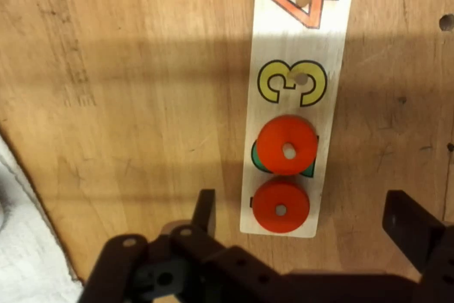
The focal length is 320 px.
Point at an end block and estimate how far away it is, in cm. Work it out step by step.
Pixel: (281, 223)
Endpoints: (257, 222), (303, 189)
Span in the image = √((303 - 257)² + (222 - 189)²) = 57 px
Physical span ≈ 3.7 cm
Depth = focal length × physical span / span in the image = 320 × 3.7 / 57 = 20.8 cm
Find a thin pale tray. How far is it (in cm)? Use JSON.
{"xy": [274, 48], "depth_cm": 19.4}
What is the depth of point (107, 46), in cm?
19.9
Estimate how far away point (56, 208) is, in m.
0.23
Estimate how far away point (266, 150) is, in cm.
19.1
